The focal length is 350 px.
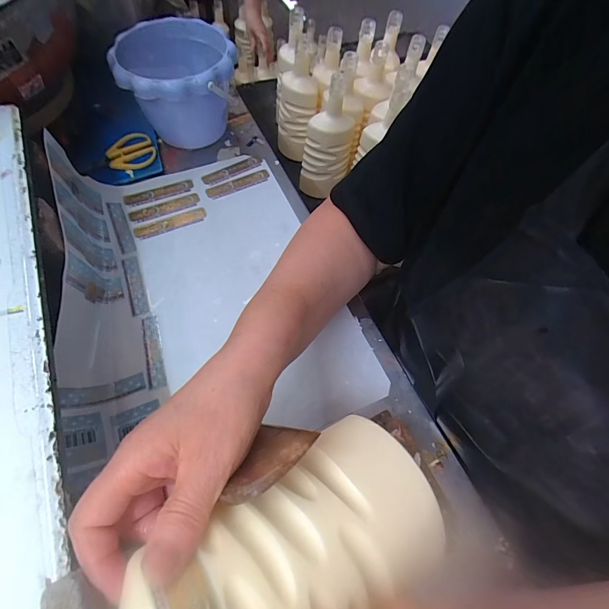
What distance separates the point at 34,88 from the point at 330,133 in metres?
0.475

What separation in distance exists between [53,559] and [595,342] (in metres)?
0.327

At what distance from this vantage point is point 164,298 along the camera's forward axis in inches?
15.71

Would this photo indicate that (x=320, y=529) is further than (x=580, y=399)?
No

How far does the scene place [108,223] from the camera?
439 mm

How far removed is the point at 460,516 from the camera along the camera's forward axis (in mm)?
325

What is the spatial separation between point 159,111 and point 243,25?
2215 millimetres

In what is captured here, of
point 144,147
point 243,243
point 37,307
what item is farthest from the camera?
point 144,147

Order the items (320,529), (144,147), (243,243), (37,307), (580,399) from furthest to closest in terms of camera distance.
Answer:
1. (144,147)
2. (243,243)
3. (37,307)
4. (580,399)
5. (320,529)

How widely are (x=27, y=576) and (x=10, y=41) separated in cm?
43.0

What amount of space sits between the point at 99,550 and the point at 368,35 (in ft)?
3.149

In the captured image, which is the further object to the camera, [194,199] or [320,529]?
[194,199]

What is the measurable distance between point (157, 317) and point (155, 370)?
6.1 cm

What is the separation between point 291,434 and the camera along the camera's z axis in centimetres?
21.1

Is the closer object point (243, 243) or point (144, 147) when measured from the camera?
point (243, 243)

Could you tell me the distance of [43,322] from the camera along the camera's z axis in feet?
0.821

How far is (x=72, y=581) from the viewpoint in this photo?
168mm

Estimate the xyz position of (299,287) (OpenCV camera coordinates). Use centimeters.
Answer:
(-0.4, -1.3, 26.9)

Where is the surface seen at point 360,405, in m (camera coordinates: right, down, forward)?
(0.058, 0.105, 0.360)

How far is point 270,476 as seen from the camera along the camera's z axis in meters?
0.184

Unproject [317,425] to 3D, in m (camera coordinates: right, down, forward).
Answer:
(0.013, 0.120, 0.345)

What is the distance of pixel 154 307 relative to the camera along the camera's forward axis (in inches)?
15.51

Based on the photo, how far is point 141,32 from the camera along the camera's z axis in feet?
1.483
